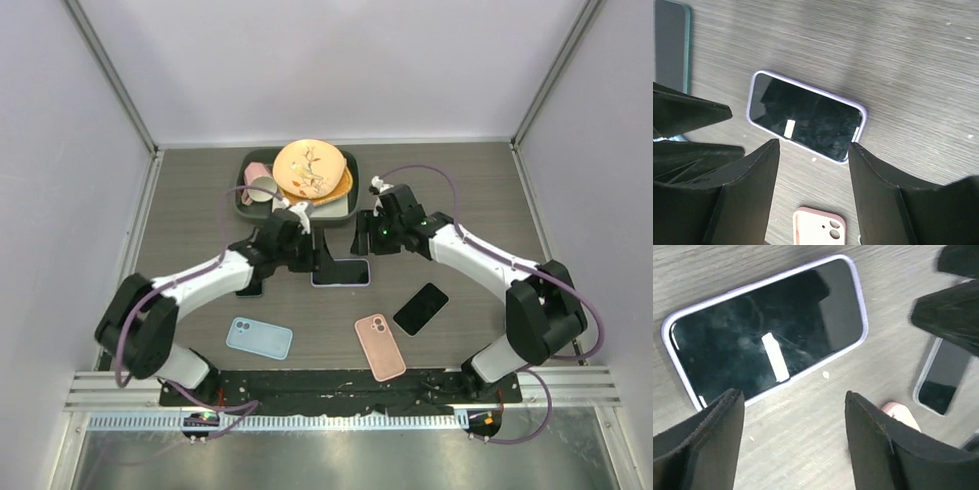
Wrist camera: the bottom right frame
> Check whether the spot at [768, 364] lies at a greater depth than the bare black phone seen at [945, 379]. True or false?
false
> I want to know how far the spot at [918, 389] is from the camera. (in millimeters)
322 mm
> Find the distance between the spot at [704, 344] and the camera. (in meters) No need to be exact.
0.19 m
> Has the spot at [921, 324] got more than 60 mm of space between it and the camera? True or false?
true
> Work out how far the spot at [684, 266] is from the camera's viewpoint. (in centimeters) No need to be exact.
18 cm
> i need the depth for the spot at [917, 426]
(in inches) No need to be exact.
13 in
